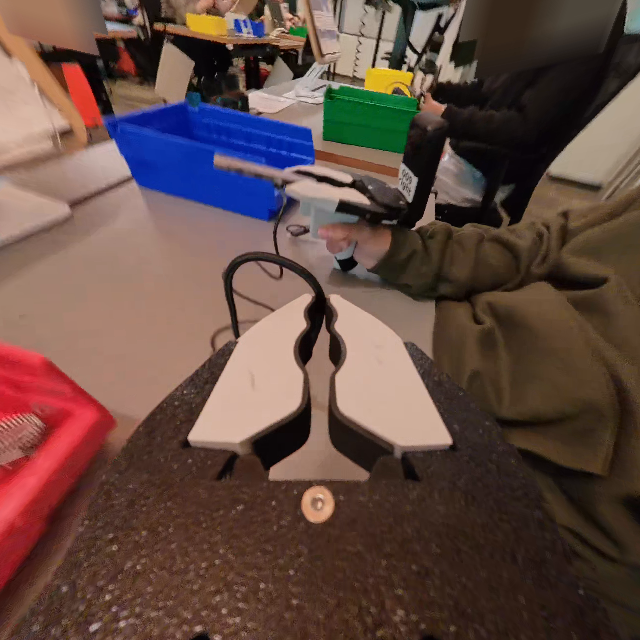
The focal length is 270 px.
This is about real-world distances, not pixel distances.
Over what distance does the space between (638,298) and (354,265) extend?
0.294 meters

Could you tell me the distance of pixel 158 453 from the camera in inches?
2.39

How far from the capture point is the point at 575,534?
220 millimetres

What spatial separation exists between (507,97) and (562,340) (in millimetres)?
1035

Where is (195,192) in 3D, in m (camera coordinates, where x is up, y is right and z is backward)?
(0.223, -0.218, -0.470)

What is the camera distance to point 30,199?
42.5 centimetres

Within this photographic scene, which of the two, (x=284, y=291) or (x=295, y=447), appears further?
(x=284, y=291)

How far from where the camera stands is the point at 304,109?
1008 mm

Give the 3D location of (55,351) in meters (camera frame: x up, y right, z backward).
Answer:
(-0.031, -0.259, -0.262)

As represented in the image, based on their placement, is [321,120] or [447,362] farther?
[321,120]

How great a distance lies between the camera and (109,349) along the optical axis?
10.63 inches

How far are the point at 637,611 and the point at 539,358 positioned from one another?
7.78 inches

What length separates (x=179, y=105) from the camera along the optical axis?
538 millimetres

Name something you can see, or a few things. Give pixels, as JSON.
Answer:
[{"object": "black cable", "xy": [277, 259]}]

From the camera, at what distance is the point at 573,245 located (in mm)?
324

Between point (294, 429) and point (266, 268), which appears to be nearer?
point (294, 429)

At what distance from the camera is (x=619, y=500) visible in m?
0.197

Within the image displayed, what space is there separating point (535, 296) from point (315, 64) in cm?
121.7
